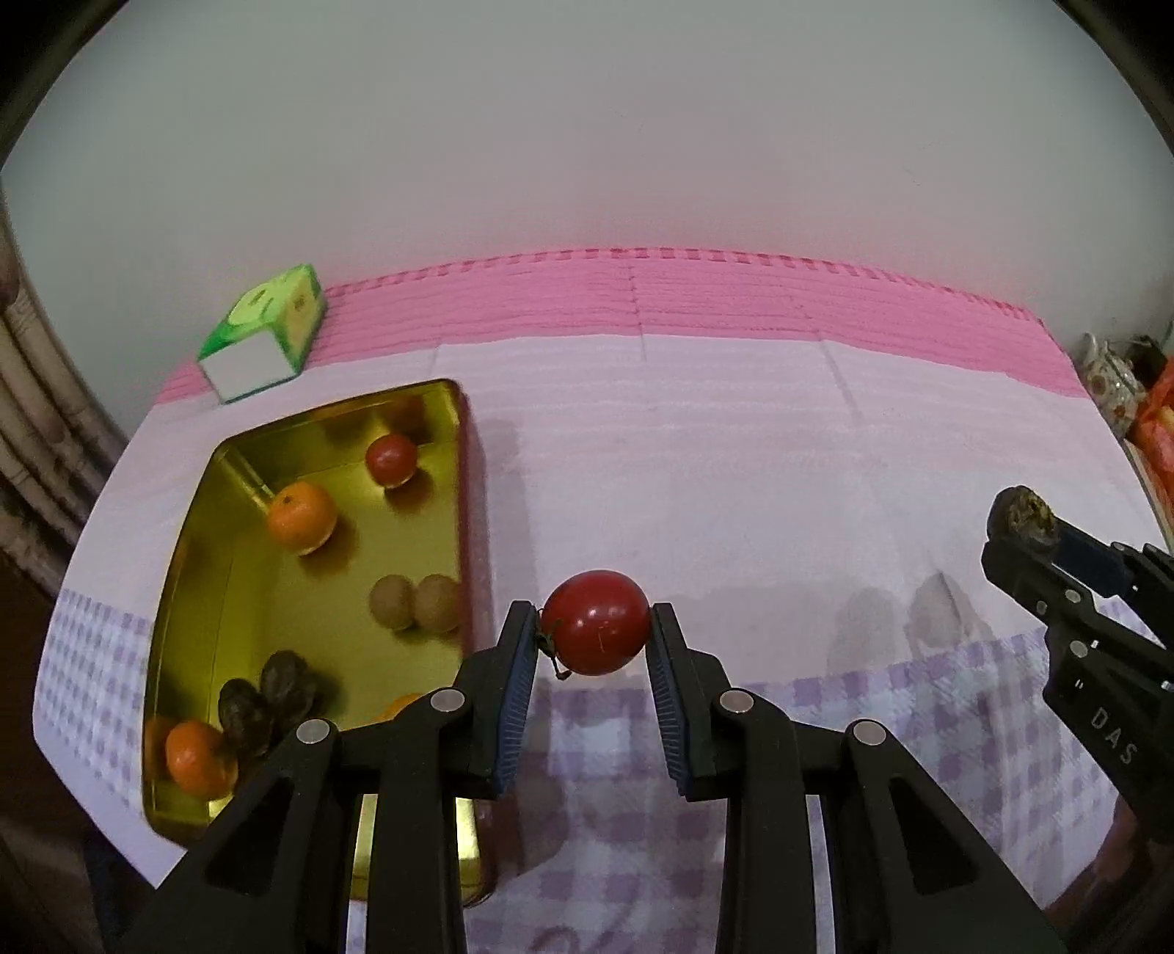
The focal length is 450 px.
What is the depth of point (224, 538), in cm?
20.9
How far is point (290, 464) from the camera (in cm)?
24.4
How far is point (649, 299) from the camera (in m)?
0.346
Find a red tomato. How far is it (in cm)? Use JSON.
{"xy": [599, 623], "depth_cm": 11.3}
